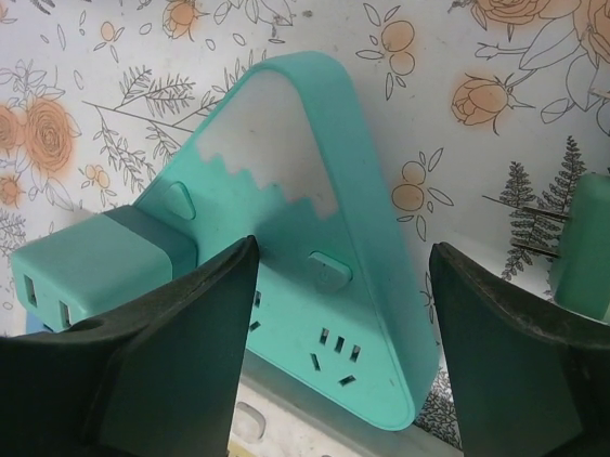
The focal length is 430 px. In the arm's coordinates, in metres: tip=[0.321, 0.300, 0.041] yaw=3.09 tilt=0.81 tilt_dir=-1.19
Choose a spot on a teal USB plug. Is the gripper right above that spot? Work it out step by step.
Teal USB plug: at (85, 270)
Where the gripper would land: (343, 250)
Offset right in the picture: about -0.071 m
Offset up in the picture: about -0.004 m
Picture right, in the arm's axes = (cos(yaw), sin(yaw)) = (cos(3.09), sin(3.09)) = (-0.999, 0.052)
Picture up, in the arm's axes = (-sin(yaw), cos(yaw)) = (-0.052, -0.999)
Move = offset right * picture right + offset up * picture up = -0.071 * (-0.999, 0.052) + (-0.004) * (-0.052, -0.999) = (0.071, 0.000) m
Target = tip + move = (0.321, 0.300) + (0.071, 0.000) = (0.392, 0.300) m
Distance to move = sqrt(0.071^2 + 0.000^2) = 0.071 m
Lined up (within 0.02 m)? 0.071 >= 0.02, so no
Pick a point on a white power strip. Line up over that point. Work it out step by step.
White power strip: at (283, 419)
Where the gripper would land: (343, 250)
Offset right in the picture: about -0.027 m
Offset up in the picture: about -0.075 m
Picture right, in the arm's axes = (cos(yaw), sin(yaw)) = (cos(3.09), sin(3.09)) = (-0.999, 0.052)
Picture up, in the arm's axes = (-sin(yaw), cos(yaw)) = (-0.052, -0.999)
Move = offset right * picture right + offset up * picture up = -0.027 * (-0.999, 0.052) + (-0.075) * (-0.052, -0.999) = (0.031, 0.074) m
Target = tip + move = (0.321, 0.300) + (0.031, 0.074) = (0.352, 0.374) m
Distance to move = sqrt(0.031^2 + 0.074^2) = 0.080 m
Lined up before moving (within 0.02 m)? 0.080 >= 0.02, so no
